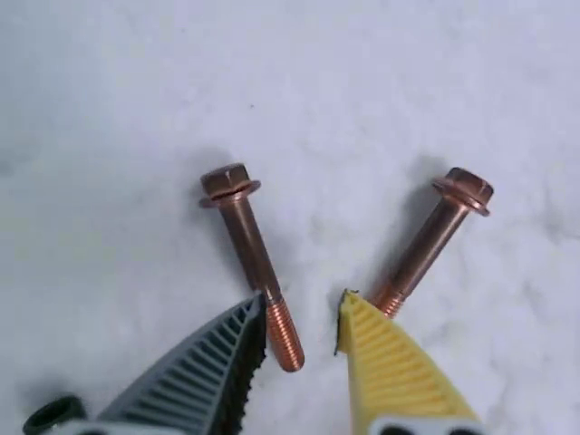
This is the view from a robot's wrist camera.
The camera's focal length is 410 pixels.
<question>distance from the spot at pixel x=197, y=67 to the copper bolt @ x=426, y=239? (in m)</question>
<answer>0.097</answer>
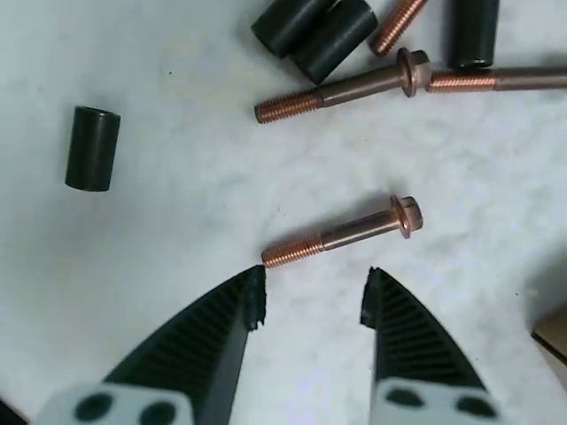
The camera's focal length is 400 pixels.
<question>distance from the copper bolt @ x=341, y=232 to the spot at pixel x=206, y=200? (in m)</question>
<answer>0.063</answer>
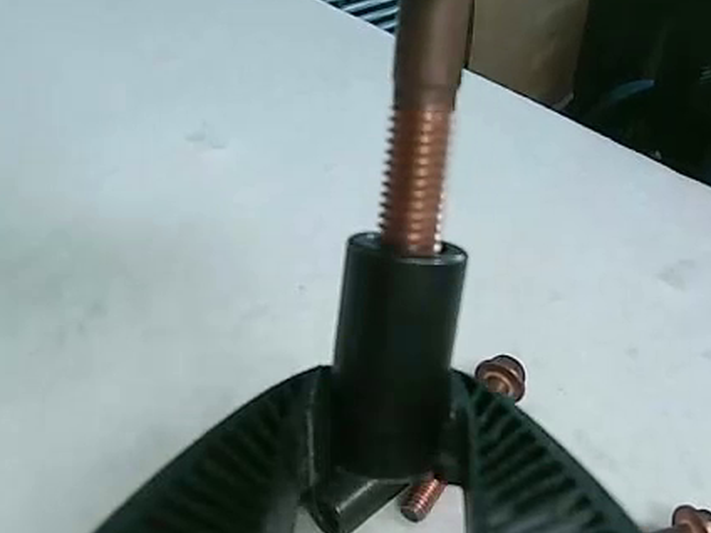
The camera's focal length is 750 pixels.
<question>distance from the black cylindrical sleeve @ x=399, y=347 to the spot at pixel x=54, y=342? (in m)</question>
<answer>0.216</answer>
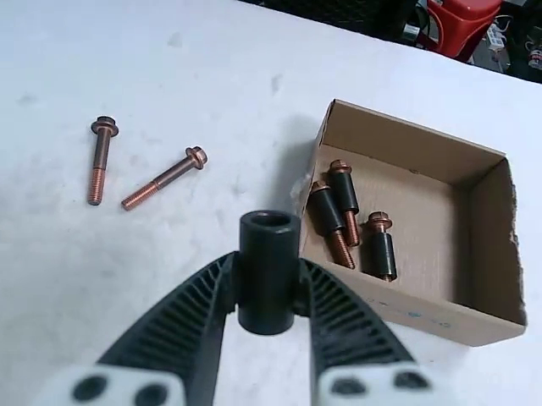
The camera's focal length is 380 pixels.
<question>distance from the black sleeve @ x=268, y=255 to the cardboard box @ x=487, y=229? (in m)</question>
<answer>0.254</answer>
